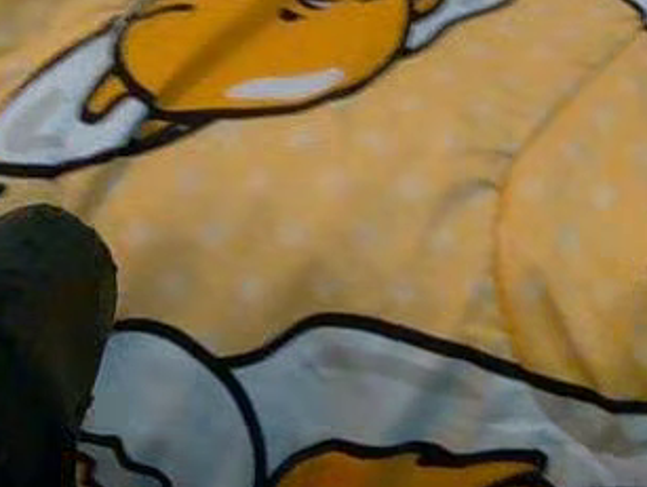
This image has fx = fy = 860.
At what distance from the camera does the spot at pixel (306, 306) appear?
12.7 in.
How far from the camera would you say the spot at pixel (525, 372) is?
12.4 in.
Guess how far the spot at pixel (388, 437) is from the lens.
12.7 in.
